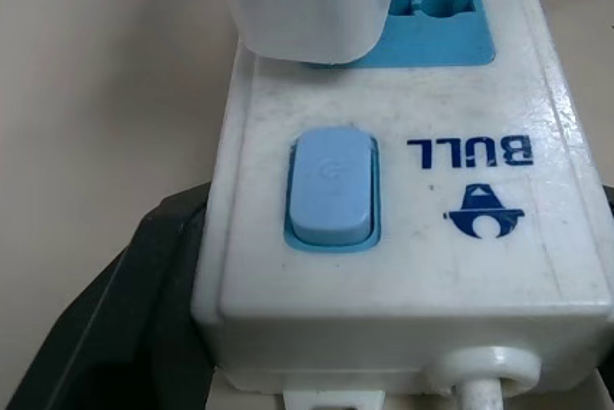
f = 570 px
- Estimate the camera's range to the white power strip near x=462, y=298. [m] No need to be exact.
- 0.07 m
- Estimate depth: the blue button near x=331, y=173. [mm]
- 79 mm
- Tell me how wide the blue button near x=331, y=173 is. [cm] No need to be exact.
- 1 cm
